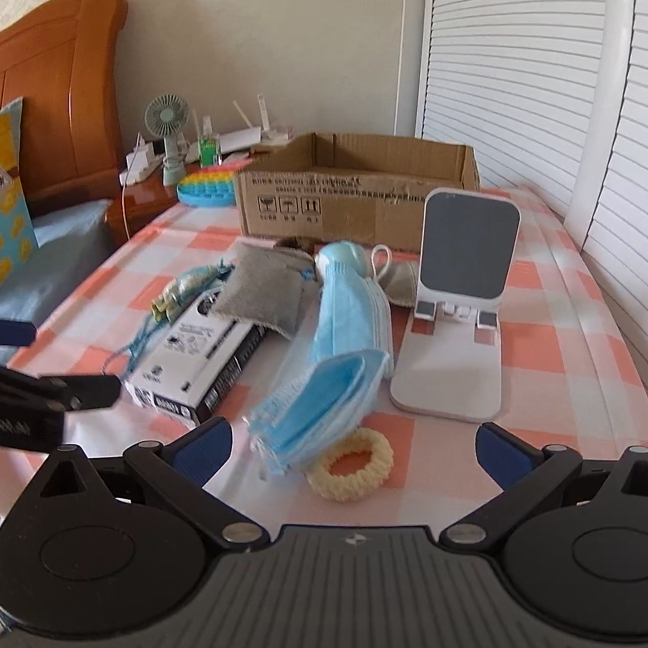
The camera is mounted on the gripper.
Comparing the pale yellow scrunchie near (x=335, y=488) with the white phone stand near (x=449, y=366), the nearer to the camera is the pale yellow scrunchie.
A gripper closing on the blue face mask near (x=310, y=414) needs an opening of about 1.6 inches.
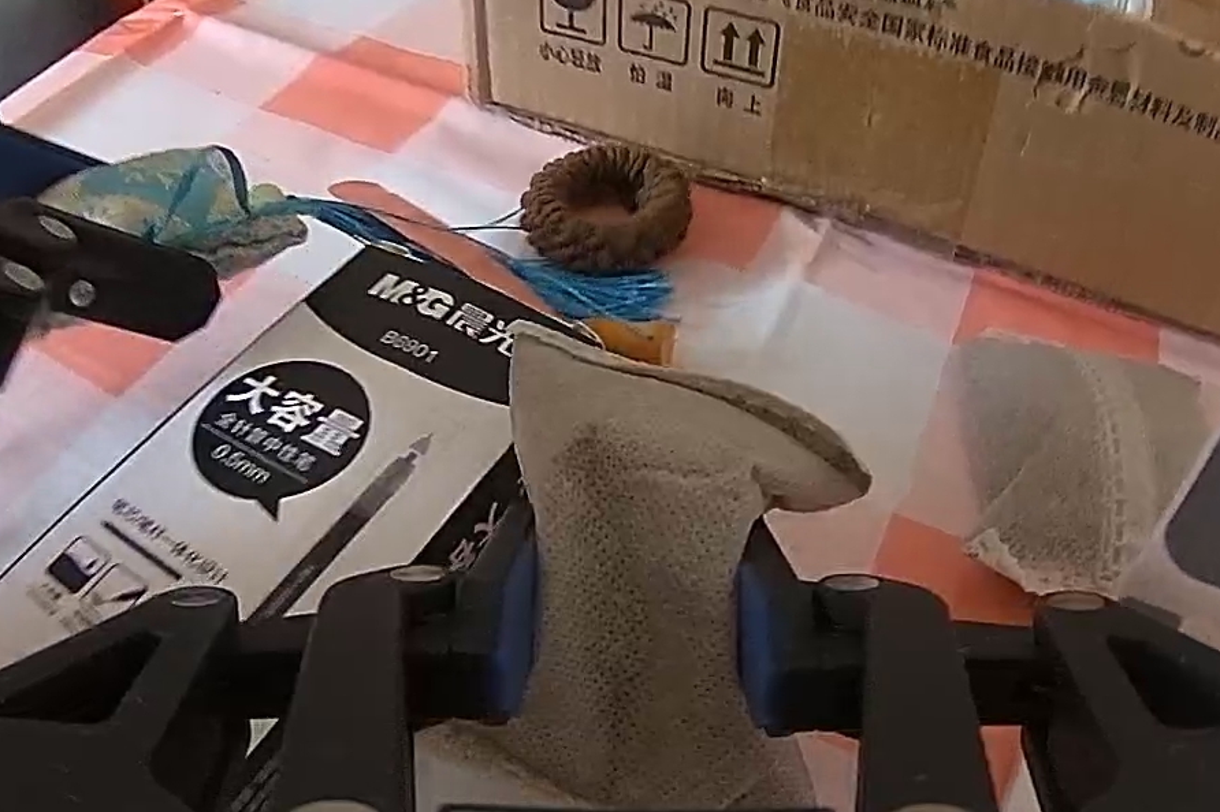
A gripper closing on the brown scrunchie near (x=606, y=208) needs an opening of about 1.7 inches.
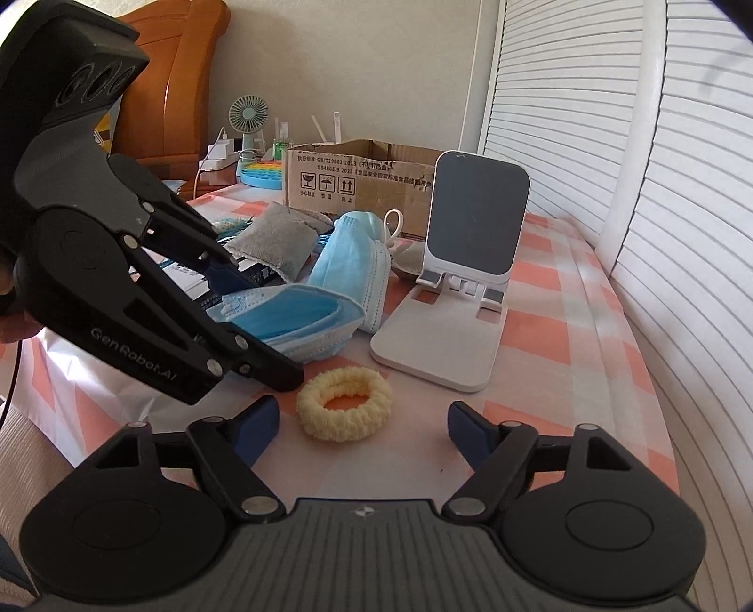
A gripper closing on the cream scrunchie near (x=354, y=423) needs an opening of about 1.7 inches.
